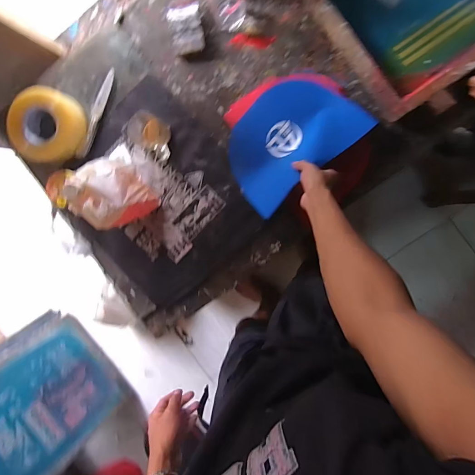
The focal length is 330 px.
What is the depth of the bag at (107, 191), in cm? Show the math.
Edges: (70, 211), (156, 163)
Actual size ≈ 19.5 cm
Size in the image = √((156 − 70)² + (211 − 163)²) = 98 px
Depth = focal length × actual size ÷ size in the image = 330 × 19.5 ÷ 98 = 65.7 cm
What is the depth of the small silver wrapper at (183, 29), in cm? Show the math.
Edges: (182, 5), (193, 55)
Actual size ≈ 11.1 cm
Size in the image = √((193 − 182)² + (55 − 5)²) = 51 px
Depth = focal length × actual size ÷ size in the image = 330 × 11.1 ÷ 51 = 71.8 cm
